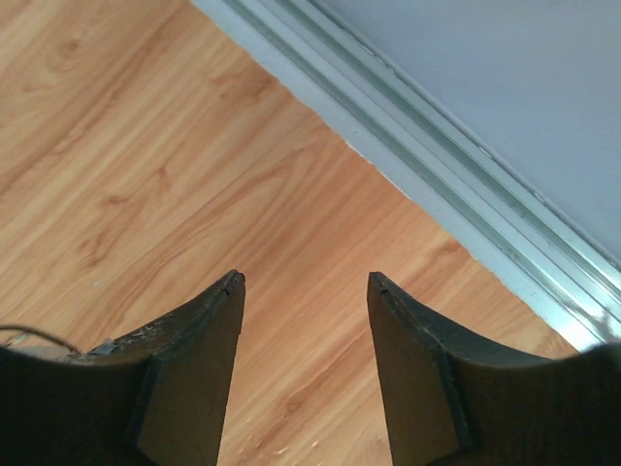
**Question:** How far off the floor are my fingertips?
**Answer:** The drop is 9.6cm.

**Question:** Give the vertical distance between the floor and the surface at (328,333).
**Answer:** It's 0.0cm up.

